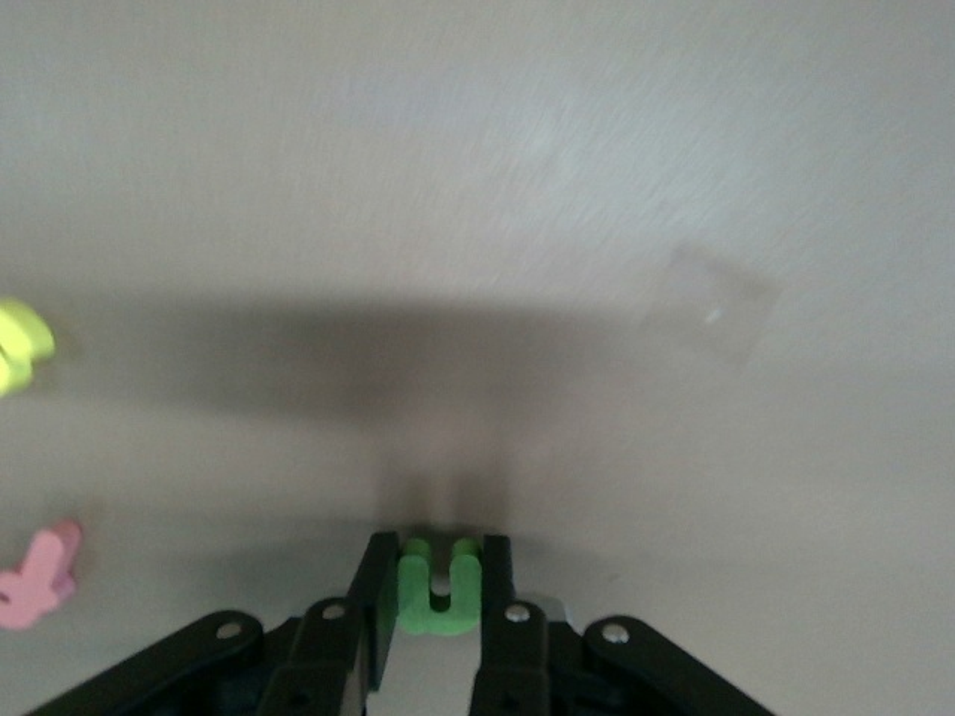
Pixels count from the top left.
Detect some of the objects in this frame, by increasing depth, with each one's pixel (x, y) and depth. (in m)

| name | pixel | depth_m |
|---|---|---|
| yellow plastic piece | [26, 339] | 0.147 |
| pink plastic piece | [44, 581] | 0.157 |

